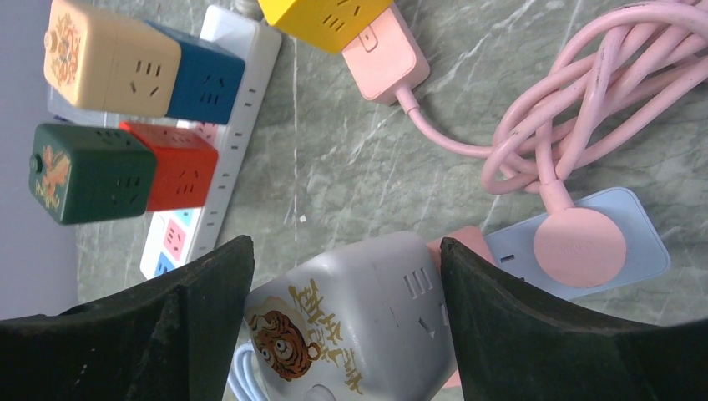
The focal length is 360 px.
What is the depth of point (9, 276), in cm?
55.2
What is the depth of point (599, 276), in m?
0.148
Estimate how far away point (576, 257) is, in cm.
15.4
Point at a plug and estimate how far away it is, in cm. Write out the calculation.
Position in the image: (386, 63)
Opposite edges: (353, 77), (415, 41)
Span in pixels = sqrt((415 - 353)**2 + (77 - 41)**2) = 72 px
Physical span ~ 4.6 cm
Distance = focal length * physical span / span in pixels = 360 * 4.6 / 72 = 23.0 cm
